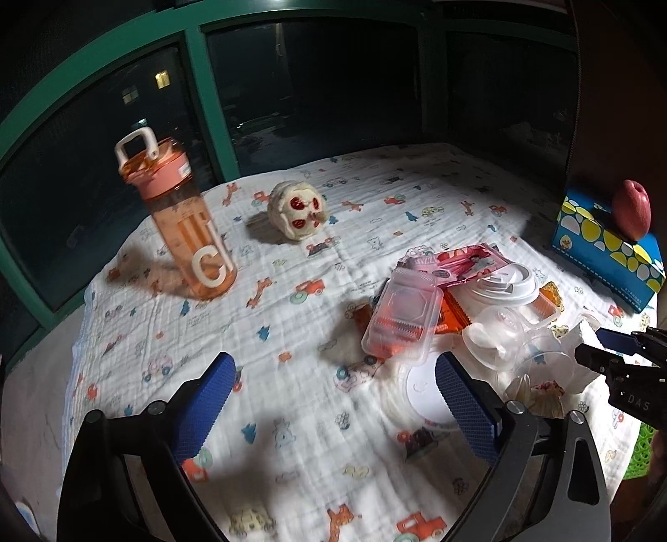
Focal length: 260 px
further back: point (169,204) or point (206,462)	Point (169,204)
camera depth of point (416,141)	65 centimeters
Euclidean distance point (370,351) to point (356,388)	4 centimeters
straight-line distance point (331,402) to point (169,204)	26 centimeters
